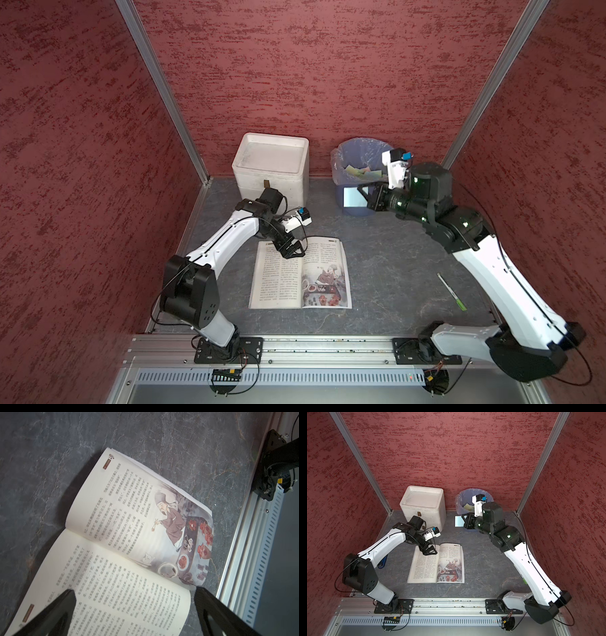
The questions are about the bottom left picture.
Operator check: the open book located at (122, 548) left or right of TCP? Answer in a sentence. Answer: The open book located at (122, 548) is positioned to the gripper's left.
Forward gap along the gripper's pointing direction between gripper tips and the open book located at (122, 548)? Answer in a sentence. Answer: The open book located at (122, 548) lies ahead of the gripper tips, along the gripper axis, by 109mm.
